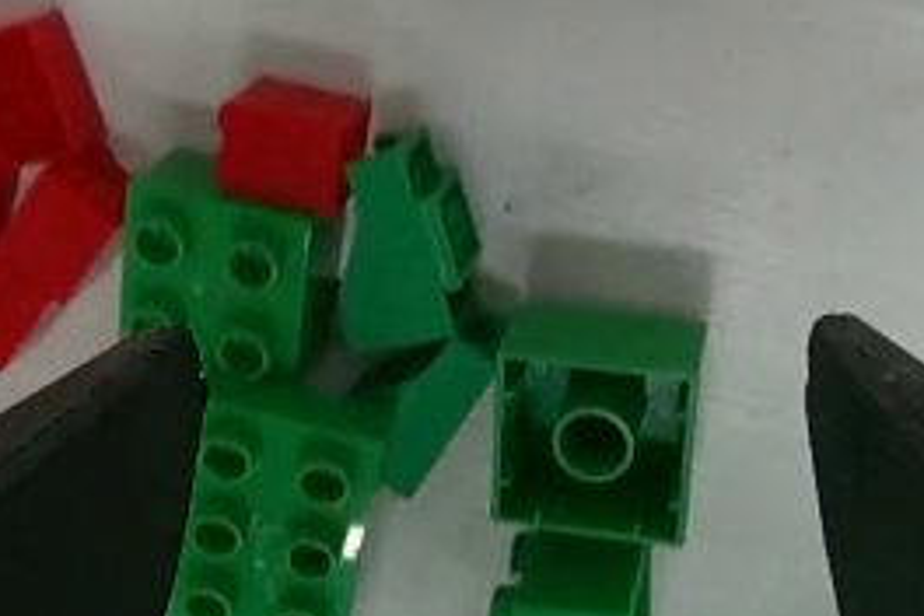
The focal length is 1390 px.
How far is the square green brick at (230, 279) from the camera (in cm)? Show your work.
Actual span ≈ 3.6 cm
Edges: (127, 221), (323, 331)
Span in the image = √((323 − 127)² + (331 − 221)²) = 225 px
Distance = focal length × actual span / span in the image = 1390 × 3.6 / 225 = 22.2 cm
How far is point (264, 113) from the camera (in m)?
0.218
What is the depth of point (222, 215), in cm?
22.0
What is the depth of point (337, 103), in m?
0.225
